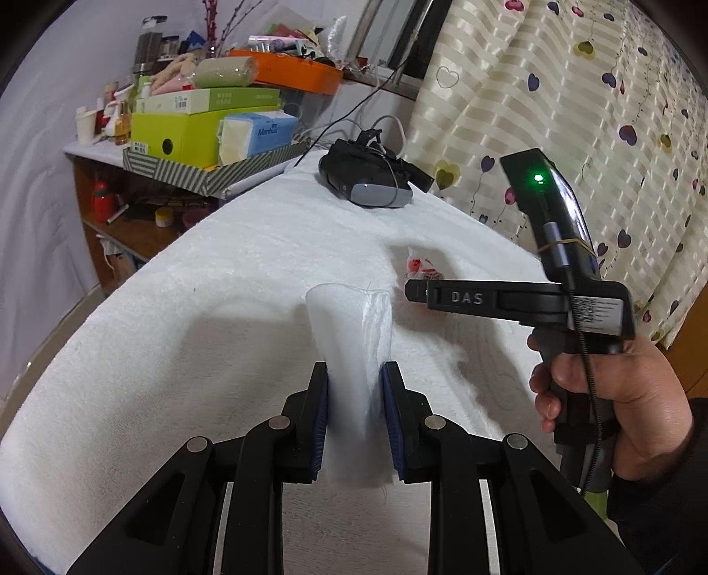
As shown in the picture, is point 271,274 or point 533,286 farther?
point 271,274

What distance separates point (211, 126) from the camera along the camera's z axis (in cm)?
29.7

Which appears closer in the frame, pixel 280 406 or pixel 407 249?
pixel 280 406

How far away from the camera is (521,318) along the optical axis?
119 millimetres

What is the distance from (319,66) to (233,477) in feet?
2.225

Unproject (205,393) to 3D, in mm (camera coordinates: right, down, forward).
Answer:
(-86, 54, 135)

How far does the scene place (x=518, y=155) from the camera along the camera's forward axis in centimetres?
12.1

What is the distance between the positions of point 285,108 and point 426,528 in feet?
2.489

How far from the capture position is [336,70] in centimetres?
49.4

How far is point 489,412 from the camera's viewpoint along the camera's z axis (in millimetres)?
190

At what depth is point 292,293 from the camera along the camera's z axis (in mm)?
214

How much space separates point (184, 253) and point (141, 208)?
28.01 inches

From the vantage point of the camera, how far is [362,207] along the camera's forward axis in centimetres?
36.8

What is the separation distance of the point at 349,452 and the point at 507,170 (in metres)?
0.170

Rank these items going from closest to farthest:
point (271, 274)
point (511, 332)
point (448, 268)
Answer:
1. point (271, 274)
2. point (511, 332)
3. point (448, 268)

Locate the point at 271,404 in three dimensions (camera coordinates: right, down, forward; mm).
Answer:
(-48, 61, 146)

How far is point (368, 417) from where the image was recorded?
10.8 cm

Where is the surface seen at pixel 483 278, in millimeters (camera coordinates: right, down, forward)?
(178, -29, 341)

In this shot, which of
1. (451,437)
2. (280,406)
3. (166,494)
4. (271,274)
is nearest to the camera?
(166,494)

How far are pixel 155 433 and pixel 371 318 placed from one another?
0.444 feet

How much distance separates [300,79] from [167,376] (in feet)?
2.036

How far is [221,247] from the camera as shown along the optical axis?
0.224 metres
